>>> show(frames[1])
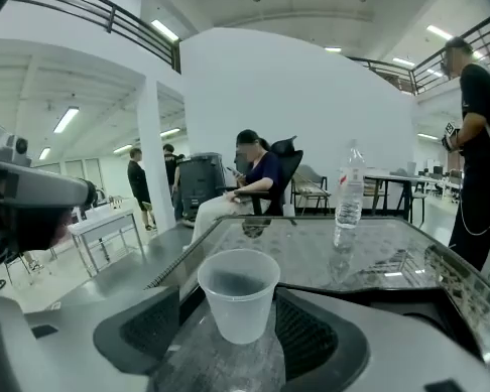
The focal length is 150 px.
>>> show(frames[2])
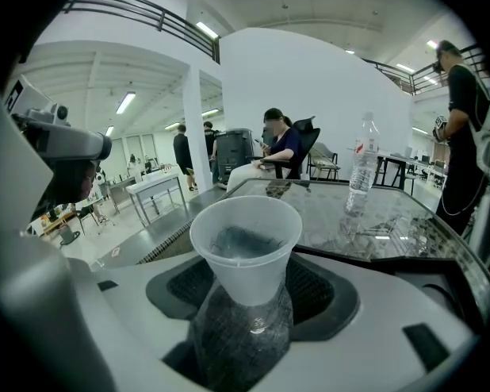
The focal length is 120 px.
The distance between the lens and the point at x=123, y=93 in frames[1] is 2.1 meters.
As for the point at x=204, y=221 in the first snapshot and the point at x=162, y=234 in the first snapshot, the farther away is the point at x=162, y=234 in the first snapshot.
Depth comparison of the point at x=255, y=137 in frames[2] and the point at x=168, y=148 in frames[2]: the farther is the point at x=168, y=148 in frames[2].
